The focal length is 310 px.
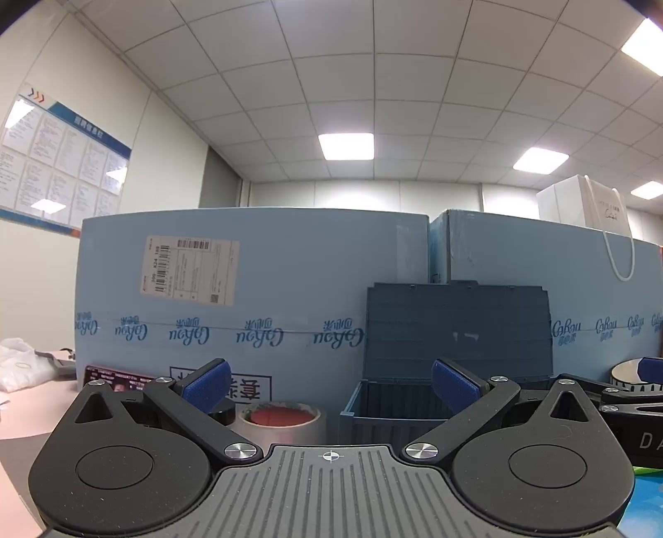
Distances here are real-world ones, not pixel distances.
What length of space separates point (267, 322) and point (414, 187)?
13.049 feet

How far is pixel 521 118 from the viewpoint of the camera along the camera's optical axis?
2148mm

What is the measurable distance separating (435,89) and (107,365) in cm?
265.3

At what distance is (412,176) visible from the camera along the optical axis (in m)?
3.79

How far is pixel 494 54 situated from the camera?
1466mm

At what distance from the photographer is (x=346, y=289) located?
0.33 meters

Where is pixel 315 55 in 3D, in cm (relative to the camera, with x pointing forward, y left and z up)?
(173.2, 11.6, 162.3)

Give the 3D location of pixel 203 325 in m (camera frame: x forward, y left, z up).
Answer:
(0.325, 0.145, -0.045)

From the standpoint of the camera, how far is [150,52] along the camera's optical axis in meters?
1.45

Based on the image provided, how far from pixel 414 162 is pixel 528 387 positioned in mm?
3611

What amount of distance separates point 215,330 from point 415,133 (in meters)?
3.06

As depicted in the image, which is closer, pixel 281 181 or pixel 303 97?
pixel 303 97

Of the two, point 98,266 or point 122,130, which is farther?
point 122,130

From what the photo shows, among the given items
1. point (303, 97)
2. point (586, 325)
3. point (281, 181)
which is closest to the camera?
point (586, 325)

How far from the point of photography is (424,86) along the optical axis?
200.8 centimetres

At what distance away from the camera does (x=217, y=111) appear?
239.1cm

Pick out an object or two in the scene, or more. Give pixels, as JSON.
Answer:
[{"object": "box", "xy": [394, 414]}, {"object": "silver tape roll", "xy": [282, 420]}, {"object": "white plastic bag", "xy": [17, 364]}]

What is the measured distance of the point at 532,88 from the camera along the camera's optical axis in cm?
170.5
